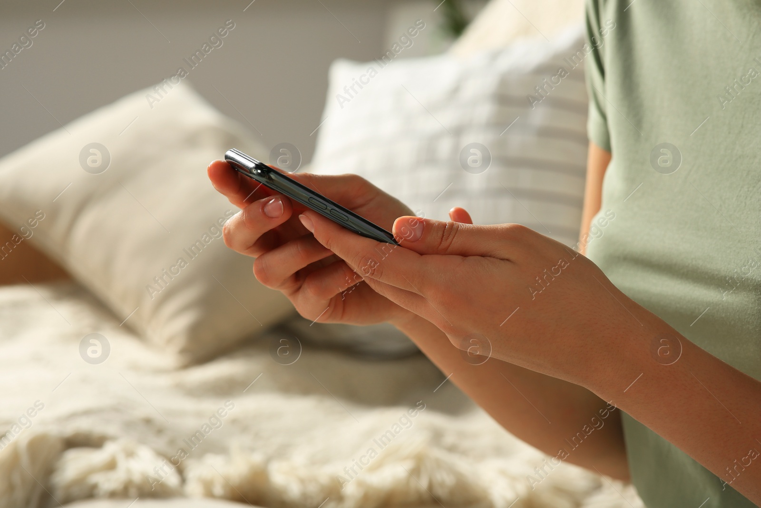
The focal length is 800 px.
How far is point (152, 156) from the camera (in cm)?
99.6
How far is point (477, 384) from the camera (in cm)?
67.4
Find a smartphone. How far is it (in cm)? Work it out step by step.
Position in the image: (305, 195)
Edge pixels: (224, 154), (396, 244)
Apparent size = sqrt((396 - 224)^2 + (244 - 154)^2) = 194 px
Physical size: about 13.0 cm
Depth = focal length * physical size / apparent size = 800 * 13.0 / 194 = 53.6 cm
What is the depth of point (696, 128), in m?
0.623
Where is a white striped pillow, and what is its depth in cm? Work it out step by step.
Position in the image: (463, 113)
Edge pixels: (323, 117), (586, 142)
Apparent size = sqrt((586 - 323)^2 + (142 - 117)^2) = 264 px
Physical size: about 31.4 cm
Depth = focal length * physical size / apparent size = 800 * 31.4 / 264 = 95.2 cm
